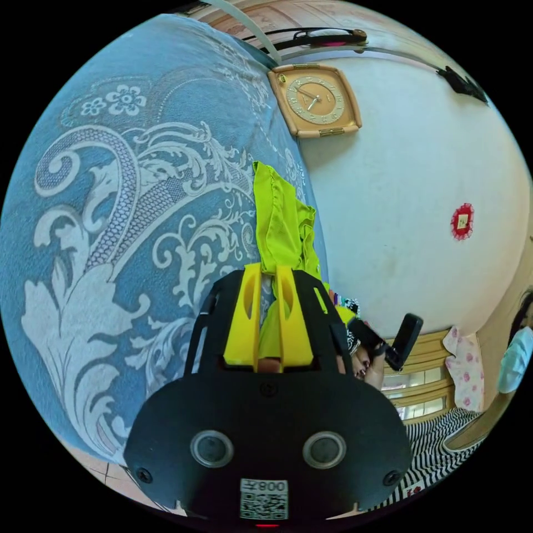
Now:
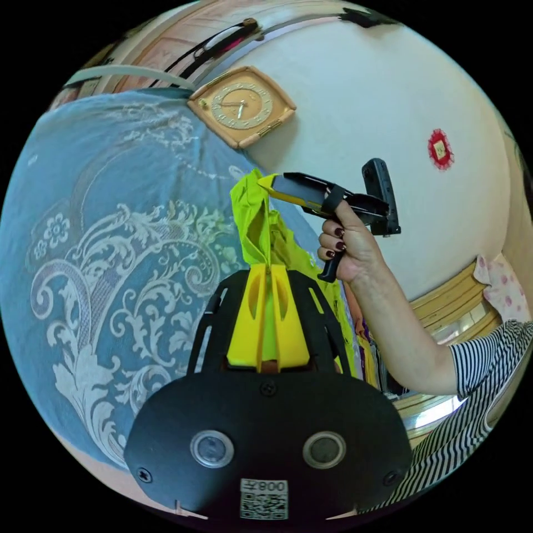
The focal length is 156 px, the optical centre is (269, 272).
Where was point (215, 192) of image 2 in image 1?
[275, 165]
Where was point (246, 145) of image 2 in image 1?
[304, 136]
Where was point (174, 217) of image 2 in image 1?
[244, 167]
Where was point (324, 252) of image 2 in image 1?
moved
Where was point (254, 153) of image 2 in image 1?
[304, 147]
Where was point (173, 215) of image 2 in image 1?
[243, 165]
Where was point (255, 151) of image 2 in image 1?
[306, 145]
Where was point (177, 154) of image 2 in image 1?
[255, 112]
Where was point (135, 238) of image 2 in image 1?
[210, 164]
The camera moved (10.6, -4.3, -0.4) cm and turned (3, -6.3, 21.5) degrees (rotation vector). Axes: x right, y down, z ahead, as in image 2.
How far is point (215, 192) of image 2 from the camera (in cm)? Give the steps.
Same point in image 1: (275, 165)
Lens distortion: too large to triangulate
Depth ≈ 39.5 cm
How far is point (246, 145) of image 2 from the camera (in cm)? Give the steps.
Same point in image 1: (304, 136)
Lens distortion: too large to triangulate
Depth ≈ 66.1 cm
